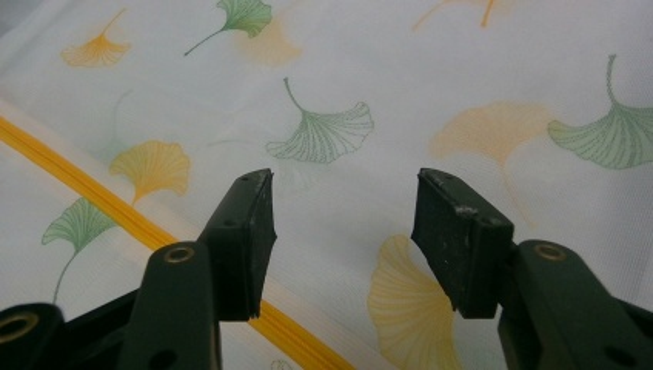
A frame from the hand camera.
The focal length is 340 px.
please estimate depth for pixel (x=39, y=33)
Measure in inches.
10.4 inches
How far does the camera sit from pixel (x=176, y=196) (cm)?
17.0 centimeters
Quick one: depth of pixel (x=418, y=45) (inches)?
7.0 inches
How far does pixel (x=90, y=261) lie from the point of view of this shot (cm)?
16.5 centimeters
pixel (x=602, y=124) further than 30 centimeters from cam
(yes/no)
no
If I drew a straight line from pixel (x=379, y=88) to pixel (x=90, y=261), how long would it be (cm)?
16.9 centimeters
